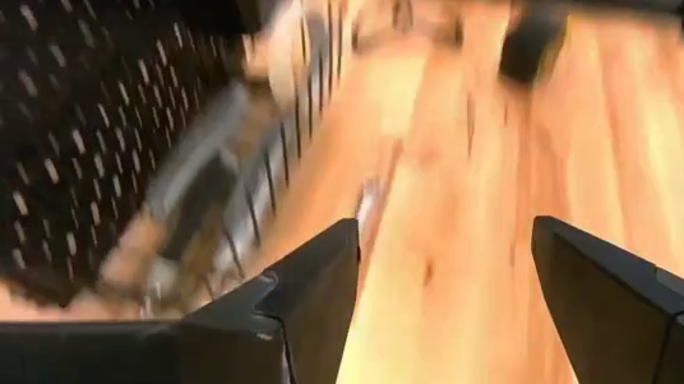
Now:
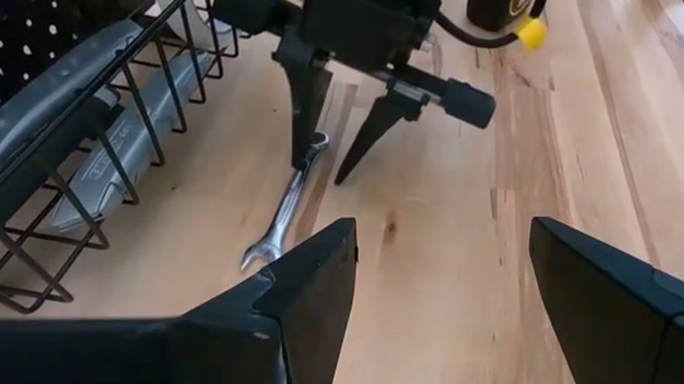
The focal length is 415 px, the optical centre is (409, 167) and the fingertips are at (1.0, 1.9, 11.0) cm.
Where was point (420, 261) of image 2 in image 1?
[452, 302]
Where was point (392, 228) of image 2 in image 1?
[430, 273]
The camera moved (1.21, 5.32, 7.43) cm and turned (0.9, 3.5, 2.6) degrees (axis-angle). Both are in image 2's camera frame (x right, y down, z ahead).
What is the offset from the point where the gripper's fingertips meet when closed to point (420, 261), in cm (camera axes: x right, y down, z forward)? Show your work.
In image 1: (452, 302)
Lens distortion: small
With the camera's turn undone = (452, 302) rotated by (-0.9, -3.5, -2.6) degrees = (433, 307)
Disparity in y = 307 − 261 = 46 px
Pixels from centre = 307 − 167 = 140 px
Depth = (focal length × move down − pixels from centre × move ahead) ÷ disparity = (415 × 5.32 − 140 × 7.43) ÷ 46 = (2207.8 − 1040.2) ÷ 46 = 1167.6 ÷ 46 = 25.4 cm
Right of the camera = (x − centre x) × depth ÷ focal length = (420 − 409) × 25.4 ÷ 415 = 0.7 cm
Down from the camera = (y − centre y) × depth ÷ focal length = (261 − 167) × 25.4 ÷ 415 = 5.8 cm
From the fingertips = (right, down, depth) − fingertips = (0.7, 5.8, 25.4) − (1.0, 1.9, 11.0) = (-0.3, 3.9, 14.4) cm
Between the fingers? no
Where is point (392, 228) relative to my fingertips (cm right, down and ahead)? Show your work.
In image 1: (430, 273)
Lens distortion: small
With the camera's turn undone = (430, 273) rotated by (-0.9, -3.5, -2.6) degrees = (410, 279)
Disparity in y = 279 − 228 = 51 px
Pixels from centre = 279 − 167 = 112 px
Depth = (focal length × move down − pixels from centre × move ahead) ÷ disparity = (415 × 5.32 − 112 × 7.43) ÷ 51 = (2207.8 − 832.16) ÷ 51 = 1375.64 ÷ 51 = 27.0 cm
Right of the camera = (x − centre x) × depth ÷ focal length = (392 − 409) × 27.0 ÷ 415 = -1.1 cm
Down from the camera = (y − centre y) × depth ÷ focal length = (228 − 167) × 27.0 ÷ 415 = 4.0 cm
From the fingertips = (right, down, depth) − fingertips = (-1.1, 4.0, 27.0) − (1.0, 1.9, 11.0) = (-2.1, 2.1, 16.0) cm
Between the fingers? no
